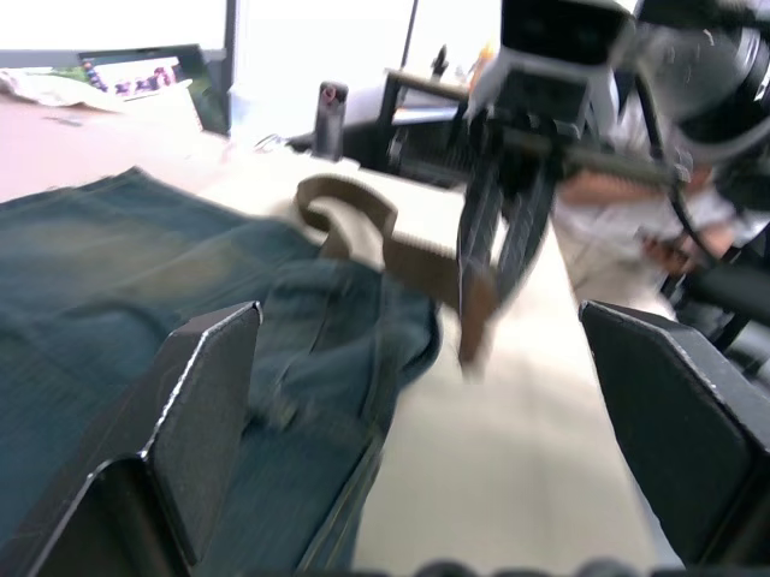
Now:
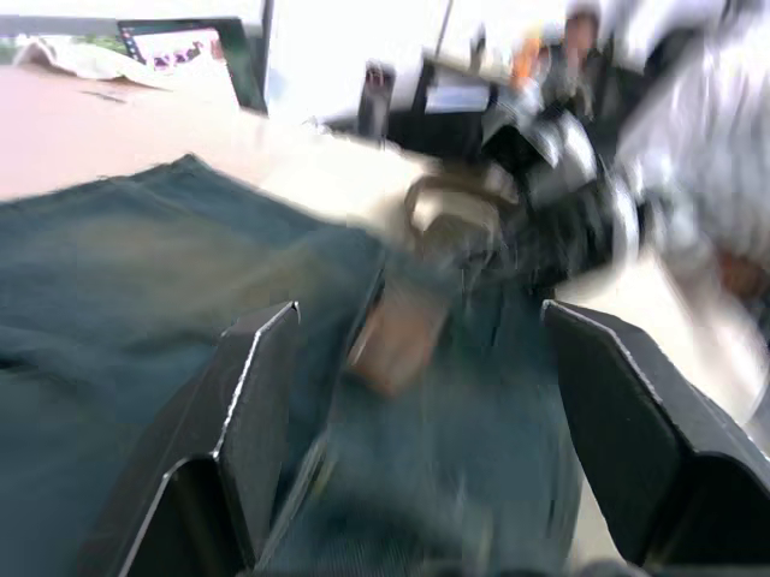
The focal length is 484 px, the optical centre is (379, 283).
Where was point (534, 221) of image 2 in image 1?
moved
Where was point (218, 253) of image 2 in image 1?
[149, 246]
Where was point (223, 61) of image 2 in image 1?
[183, 86]
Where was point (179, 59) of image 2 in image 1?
[140, 85]
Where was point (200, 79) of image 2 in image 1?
[160, 103]
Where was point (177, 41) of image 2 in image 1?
[138, 69]
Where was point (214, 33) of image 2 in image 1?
[174, 60]
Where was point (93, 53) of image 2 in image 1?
[54, 83]
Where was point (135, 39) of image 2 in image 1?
[96, 68]
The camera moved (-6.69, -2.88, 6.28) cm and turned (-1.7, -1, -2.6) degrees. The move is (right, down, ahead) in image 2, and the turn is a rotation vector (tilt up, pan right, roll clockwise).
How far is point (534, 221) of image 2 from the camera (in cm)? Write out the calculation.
Same point in image 1: it moved, so can't triangulate
Depth: about 26.6 cm
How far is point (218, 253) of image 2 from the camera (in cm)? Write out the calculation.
Same point in image 1: (149, 246)
Lens distortion: small
With the camera's turn undone = (149, 246) rotated by (1.7, 1, 2.6) degrees = (161, 222)
Disparity in x = 161 - 218 = -57 px
Pixels from centre = 161 - 379 = -218 px
Depth = (focal length * move right - pixels from centre * move ahead) / disparity = (484 * (-6.69) - (-218) * 6.28) / (-57) = (-3237.96 - (-1369.04)) / (-57) = -1868.92 / (-57) = 32.8 cm
